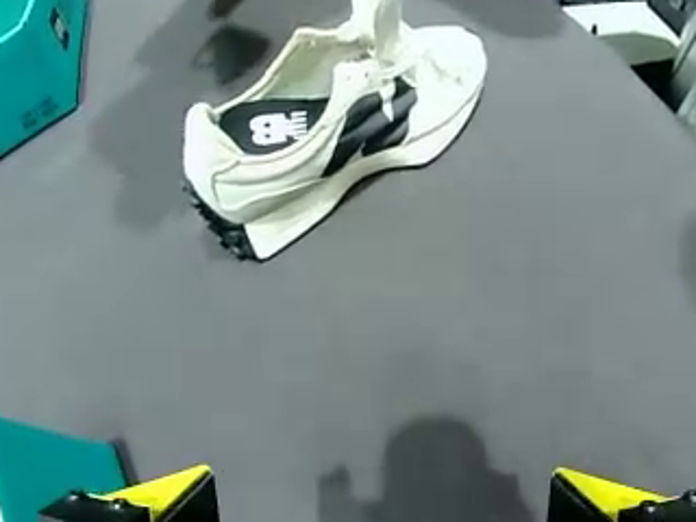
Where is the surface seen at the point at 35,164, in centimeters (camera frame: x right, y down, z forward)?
(-36.6, -12.2, 44.0)

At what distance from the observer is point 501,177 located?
371mm

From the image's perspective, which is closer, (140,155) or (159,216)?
(159,216)

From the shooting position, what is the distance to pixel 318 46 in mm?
315

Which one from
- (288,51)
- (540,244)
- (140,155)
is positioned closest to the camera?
(288,51)

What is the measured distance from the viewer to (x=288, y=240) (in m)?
0.350

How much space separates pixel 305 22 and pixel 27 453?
0.503m

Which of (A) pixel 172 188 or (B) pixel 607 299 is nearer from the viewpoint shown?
(B) pixel 607 299

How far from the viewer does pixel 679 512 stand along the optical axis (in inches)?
2.22

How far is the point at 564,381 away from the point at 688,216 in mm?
216

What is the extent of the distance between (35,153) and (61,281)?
0.205m

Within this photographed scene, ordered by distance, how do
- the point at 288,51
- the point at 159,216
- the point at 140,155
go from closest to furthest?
1. the point at 288,51
2. the point at 159,216
3. the point at 140,155

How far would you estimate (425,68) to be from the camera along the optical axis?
0.339 metres

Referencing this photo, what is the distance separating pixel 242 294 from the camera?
341 millimetres

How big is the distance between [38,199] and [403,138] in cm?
38.4

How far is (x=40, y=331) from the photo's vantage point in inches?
13.47

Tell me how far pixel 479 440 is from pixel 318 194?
210 millimetres

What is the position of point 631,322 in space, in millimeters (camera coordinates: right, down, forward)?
(216, 44, 303)

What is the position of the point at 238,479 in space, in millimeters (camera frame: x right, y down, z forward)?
(-77, 144, 279)

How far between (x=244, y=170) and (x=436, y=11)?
359mm

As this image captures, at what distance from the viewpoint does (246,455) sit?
0.938 feet

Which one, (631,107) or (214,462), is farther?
(631,107)

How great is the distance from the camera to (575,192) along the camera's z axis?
36.0cm
